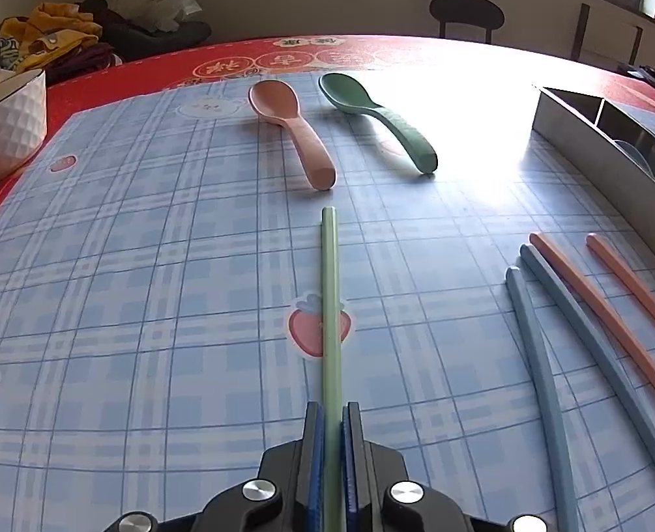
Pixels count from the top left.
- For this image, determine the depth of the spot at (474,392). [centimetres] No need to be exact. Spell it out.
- Thirteen centimetres.
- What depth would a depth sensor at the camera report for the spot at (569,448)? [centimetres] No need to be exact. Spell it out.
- Eleven centimetres.
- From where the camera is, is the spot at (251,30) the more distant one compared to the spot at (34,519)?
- Yes.
